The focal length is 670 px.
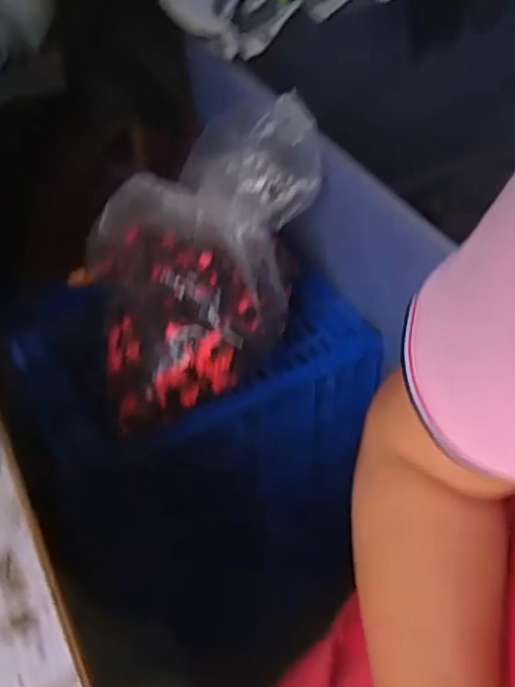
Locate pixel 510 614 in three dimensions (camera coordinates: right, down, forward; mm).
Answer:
(117, 124, 302)

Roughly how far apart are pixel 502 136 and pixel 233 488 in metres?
1.147

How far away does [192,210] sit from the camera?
2.594ft

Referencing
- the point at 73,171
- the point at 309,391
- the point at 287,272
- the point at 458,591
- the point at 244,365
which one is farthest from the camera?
the point at 73,171

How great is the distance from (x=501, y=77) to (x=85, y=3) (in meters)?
0.882

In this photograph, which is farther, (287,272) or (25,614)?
(287,272)

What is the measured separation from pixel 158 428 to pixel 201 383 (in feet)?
0.272

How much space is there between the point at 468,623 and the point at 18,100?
1004 mm

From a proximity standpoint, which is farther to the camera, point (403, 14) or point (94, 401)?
point (403, 14)

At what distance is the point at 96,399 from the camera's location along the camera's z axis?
0.787m

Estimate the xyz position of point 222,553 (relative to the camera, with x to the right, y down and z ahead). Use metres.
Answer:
(-0.037, 0.239, 0.785)

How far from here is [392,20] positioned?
1.183 m

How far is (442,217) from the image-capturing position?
5.205ft

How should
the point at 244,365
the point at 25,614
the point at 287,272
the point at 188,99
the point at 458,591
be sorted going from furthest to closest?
1. the point at 188,99
2. the point at 287,272
3. the point at 244,365
4. the point at 25,614
5. the point at 458,591

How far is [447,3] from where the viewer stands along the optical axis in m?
1.198

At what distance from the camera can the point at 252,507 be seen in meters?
0.800

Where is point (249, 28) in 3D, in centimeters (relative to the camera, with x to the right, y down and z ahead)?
(-1.0, -48.5, 103.1)

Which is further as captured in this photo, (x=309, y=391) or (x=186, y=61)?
(x=186, y=61)

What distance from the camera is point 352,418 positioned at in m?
0.843

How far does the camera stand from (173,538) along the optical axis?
0.780 metres

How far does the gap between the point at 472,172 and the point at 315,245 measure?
850 mm

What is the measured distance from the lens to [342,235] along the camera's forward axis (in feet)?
2.689

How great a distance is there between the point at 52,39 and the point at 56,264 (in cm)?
40.4
